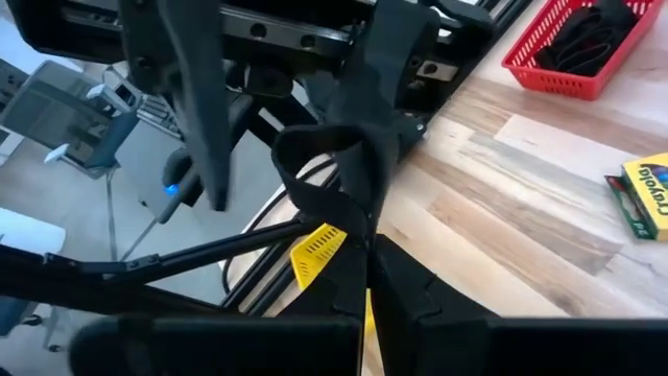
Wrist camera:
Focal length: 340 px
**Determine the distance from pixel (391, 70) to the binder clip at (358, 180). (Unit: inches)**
1.8 inches.

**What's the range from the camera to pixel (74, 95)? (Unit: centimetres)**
285.8 centimetres.

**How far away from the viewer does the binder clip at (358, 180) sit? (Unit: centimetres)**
10.6 centimetres.

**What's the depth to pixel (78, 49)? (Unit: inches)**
5.2 inches.

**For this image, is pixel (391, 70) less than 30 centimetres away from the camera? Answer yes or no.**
Yes.

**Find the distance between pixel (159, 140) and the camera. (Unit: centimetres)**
97.1 centimetres.

